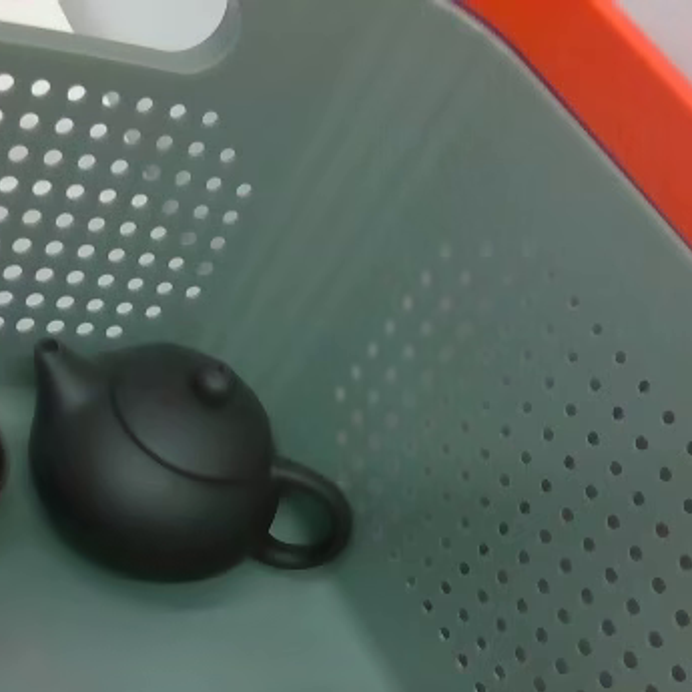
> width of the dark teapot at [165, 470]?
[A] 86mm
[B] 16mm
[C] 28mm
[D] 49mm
[A]
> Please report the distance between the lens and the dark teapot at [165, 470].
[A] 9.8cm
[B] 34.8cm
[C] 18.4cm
[B]
